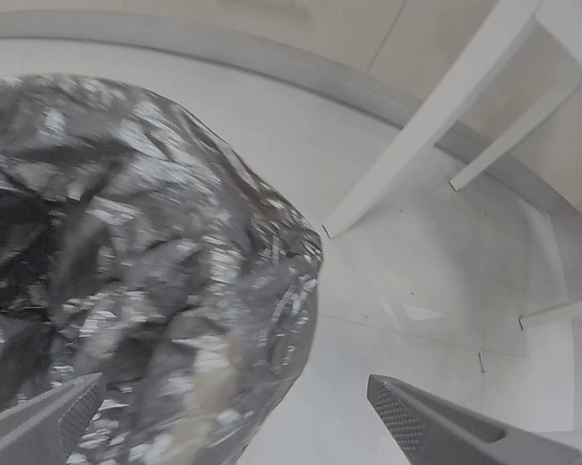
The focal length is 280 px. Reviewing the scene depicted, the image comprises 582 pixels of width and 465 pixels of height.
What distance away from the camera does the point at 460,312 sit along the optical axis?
455 mm

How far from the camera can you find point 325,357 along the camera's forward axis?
1.123 ft

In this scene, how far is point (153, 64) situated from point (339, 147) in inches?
16.38

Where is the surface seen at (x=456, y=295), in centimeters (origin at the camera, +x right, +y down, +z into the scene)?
(30.0, 10.8, 46.7)

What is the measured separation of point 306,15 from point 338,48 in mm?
79

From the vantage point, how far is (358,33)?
0.406 m

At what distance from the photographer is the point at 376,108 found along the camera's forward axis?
0.591 meters

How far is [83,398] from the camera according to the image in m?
0.057

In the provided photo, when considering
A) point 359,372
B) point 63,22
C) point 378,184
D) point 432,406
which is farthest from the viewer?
point 63,22

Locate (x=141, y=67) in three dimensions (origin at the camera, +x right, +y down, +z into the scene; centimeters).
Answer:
(-28.9, -34.4, 46.2)

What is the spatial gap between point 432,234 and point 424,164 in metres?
0.179

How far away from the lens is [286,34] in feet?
1.375

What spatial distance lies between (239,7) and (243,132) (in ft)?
0.710

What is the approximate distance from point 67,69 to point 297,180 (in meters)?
0.532

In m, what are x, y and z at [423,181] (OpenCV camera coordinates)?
(0.280, -0.106, 0.567)

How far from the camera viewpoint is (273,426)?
0.285 metres

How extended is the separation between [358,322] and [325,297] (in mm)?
59

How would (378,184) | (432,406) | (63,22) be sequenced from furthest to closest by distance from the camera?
(63,22), (378,184), (432,406)

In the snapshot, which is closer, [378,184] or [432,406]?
[432,406]

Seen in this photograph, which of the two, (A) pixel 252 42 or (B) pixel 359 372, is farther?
(A) pixel 252 42

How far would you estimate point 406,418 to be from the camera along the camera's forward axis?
0.073m

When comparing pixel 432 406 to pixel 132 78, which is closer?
pixel 432 406

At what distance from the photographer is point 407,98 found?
527 millimetres
